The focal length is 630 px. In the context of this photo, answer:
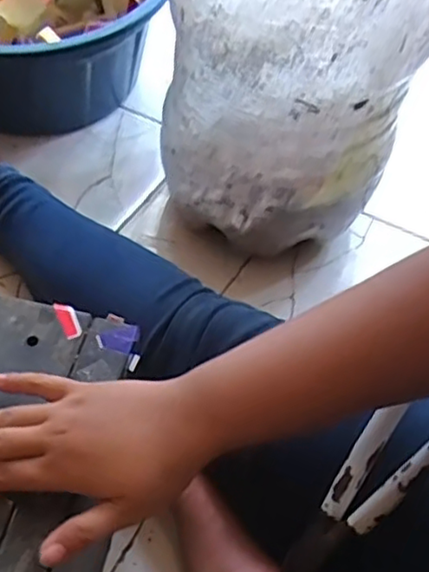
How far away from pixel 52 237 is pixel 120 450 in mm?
366

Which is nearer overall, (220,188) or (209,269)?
(220,188)

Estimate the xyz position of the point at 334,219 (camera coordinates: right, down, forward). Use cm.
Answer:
(12.3, -6.2, 72.1)

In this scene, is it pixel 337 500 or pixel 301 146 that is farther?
pixel 301 146

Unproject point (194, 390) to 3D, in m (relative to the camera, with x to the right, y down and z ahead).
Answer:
(-0.011, 0.058, 0.341)

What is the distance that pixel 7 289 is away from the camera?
2.303 ft

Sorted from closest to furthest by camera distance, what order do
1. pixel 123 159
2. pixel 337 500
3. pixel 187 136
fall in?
pixel 337 500 → pixel 187 136 → pixel 123 159

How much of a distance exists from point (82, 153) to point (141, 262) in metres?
0.273

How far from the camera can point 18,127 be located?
853 millimetres

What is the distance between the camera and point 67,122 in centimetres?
87.0

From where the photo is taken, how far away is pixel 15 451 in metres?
0.328

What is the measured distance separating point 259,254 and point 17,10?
0.464 m

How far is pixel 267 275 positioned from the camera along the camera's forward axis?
747 millimetres

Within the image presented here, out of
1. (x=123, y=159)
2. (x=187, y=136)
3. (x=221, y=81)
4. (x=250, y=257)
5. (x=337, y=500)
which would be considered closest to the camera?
(x=337, y=500)

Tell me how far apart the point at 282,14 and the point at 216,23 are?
0.055 m

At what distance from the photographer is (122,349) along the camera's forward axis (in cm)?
41.6

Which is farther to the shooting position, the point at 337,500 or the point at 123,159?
the point at 123,159

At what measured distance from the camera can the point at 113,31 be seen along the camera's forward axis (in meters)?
0.750

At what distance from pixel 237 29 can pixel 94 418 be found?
353 millimetres

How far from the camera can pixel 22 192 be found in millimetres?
675

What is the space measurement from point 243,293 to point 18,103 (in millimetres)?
364

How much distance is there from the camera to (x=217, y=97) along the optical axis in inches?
24.45

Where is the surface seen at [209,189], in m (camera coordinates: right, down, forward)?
(-0.010, -0.092, 0.689)
